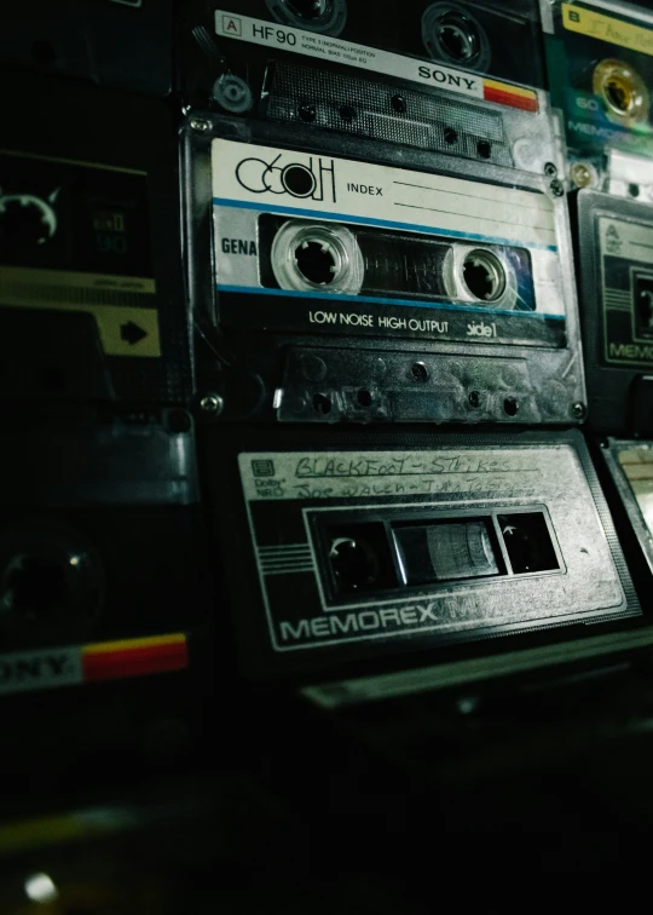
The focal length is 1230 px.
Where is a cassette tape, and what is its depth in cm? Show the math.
Pixel: (415, 551)
Edges: (223, 536), (625, 573)
Apparent size = √((625 - 223)² + (573 - 536)²) = 404 px
True size ≈ 9.4 cm
Distance = focal length × true size / apparent size = 1230 × 9.4 / 404 = 28.6 cm
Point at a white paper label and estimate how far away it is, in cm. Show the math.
Pixel: (377, 195)
Edges: (213, 168), (554, 224)
Apparent size = √((554 - 213)² + (224 - 168)²) = 346 px
True size ≈ 8.8 cm
Distance = focal length × true size / apparent size = 1230 × 8.8 / 346 = 31.3 cm
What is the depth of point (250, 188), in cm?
29.6
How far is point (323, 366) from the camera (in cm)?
29.6
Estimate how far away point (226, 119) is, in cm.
29.6
